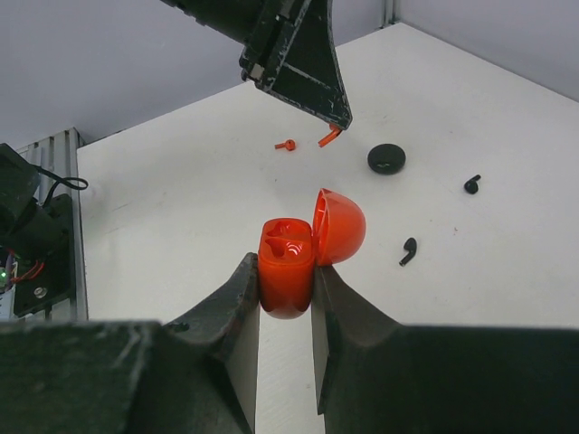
Using depth, how far is the open red charging case seen at (287, 262) from pixel (116, 105)? Answer in inches. Digits only.
Answer:
28.0
Depth of the open red charging case seen at (287, 262) from the viewer? Answer in inches. Digits only.
Answer:
4.7
Please identify which of pixel (355, 244) and pixel (128, 24) is nearest the camera.
Answer:
pixel (355, 244)
